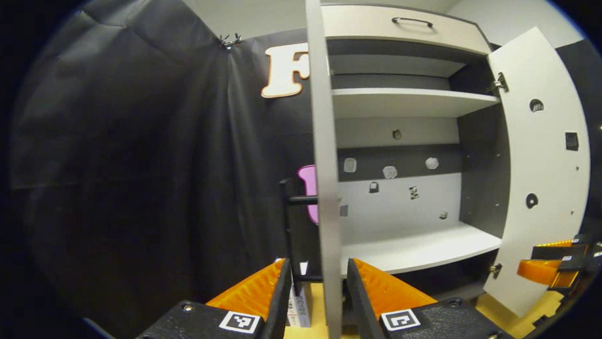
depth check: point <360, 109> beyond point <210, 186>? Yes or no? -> No
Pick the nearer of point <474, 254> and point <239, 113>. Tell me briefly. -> point <474, 254>
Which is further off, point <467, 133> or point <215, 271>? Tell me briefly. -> Point <215, 271>, it's more distant.
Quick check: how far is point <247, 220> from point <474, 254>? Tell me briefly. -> About 32 inches apart.
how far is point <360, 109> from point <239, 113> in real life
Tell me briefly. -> That's roughly 21 inches.
